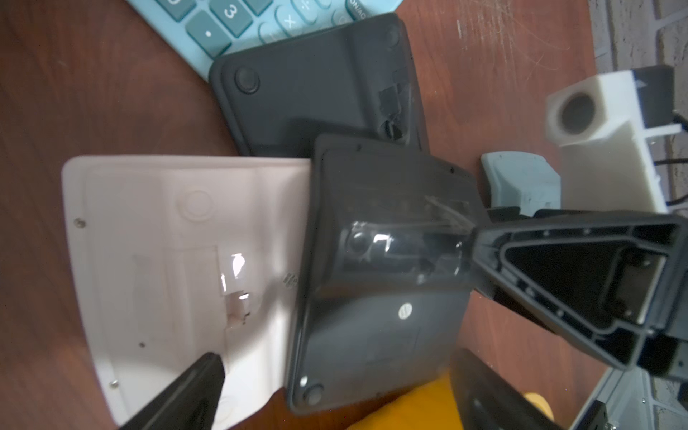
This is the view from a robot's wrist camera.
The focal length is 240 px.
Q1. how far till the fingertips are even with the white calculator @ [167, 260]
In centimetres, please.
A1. 1.6 centimetres

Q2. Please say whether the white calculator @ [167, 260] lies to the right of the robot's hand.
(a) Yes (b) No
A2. b

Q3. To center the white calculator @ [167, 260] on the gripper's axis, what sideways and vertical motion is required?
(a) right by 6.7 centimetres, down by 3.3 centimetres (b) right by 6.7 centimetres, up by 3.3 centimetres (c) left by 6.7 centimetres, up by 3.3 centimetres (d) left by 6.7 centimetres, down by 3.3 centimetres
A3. c

